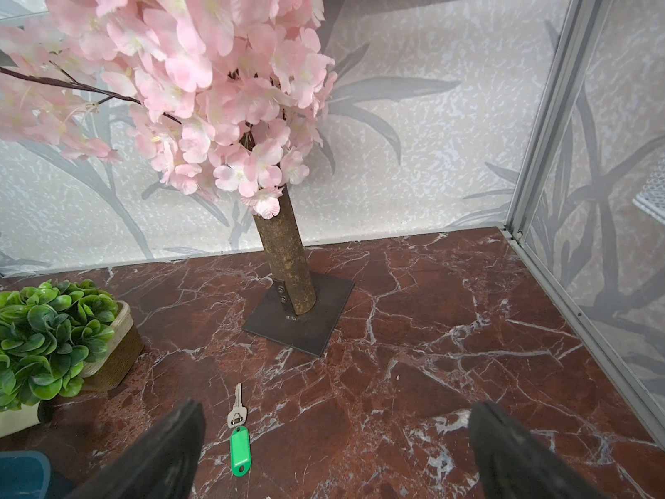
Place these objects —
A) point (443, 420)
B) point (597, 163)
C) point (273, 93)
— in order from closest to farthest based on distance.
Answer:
point (273, 93) < point (443, 420) < point (597, 163)

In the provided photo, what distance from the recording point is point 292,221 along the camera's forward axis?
369 mm

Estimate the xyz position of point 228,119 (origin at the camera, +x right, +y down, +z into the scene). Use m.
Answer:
(-0.079, -0.092, 0.215)

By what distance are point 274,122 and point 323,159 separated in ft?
0.856

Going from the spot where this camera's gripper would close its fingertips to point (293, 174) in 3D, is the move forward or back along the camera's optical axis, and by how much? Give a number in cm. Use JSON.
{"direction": "forward", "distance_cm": 19.2}

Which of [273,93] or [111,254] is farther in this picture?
[111,254]

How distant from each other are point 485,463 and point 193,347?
44.7 cm

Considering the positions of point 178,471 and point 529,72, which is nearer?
point 178,471

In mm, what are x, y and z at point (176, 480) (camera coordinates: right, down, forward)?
(-45, 62, 81)

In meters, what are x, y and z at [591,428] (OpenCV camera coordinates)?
(0.279, 0.180, 0.297)

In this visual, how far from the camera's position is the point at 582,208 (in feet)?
1.419

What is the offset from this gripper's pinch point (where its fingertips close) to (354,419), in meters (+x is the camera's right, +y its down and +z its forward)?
(0.025, 0.139, 0.239)

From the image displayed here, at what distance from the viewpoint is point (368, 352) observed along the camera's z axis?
1.294 feet

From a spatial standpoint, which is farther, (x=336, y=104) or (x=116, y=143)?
(x=116, y=143)

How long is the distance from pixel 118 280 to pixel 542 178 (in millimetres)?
842

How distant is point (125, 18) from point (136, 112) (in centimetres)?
15.0

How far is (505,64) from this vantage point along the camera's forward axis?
0.428 metres

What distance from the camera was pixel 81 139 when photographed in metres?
0.274

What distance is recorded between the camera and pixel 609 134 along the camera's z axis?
37.7 centimetres

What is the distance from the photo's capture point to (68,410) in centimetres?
38.6

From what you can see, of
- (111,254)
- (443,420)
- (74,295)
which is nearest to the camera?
(443,420)

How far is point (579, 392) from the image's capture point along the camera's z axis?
32.4 centimetres

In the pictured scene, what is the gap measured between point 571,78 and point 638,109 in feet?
0.346

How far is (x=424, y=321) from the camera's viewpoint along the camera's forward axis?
42.1 cm

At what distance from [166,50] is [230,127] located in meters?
0.061

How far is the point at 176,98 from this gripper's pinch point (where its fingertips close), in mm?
213

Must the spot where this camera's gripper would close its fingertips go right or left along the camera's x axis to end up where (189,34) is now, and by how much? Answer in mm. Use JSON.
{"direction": "left", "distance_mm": 79}
